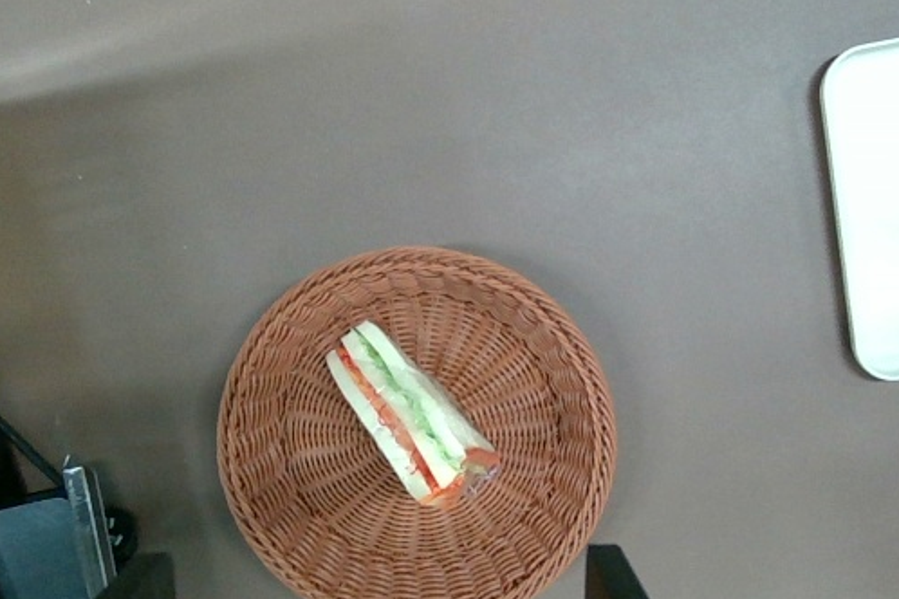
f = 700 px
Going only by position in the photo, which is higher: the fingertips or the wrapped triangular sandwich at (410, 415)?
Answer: In the photo, the wrapped triangular sandwich at (410, 415) appears higher than the fingertips.
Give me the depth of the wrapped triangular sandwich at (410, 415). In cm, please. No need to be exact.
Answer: 47 cm or so.
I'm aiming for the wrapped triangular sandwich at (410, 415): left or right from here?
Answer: Left, no doubt.
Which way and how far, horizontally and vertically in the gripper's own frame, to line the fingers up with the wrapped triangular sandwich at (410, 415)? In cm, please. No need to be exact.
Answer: It's 3 cm left and 6 cm down.
